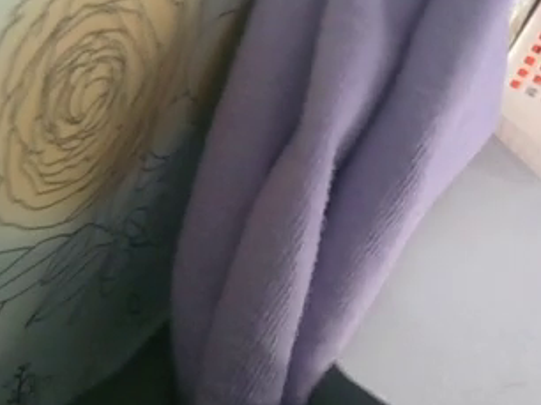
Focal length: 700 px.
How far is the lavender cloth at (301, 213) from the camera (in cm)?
10.4
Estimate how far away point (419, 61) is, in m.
0.100
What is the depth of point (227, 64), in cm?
10.9
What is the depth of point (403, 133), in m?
0.099
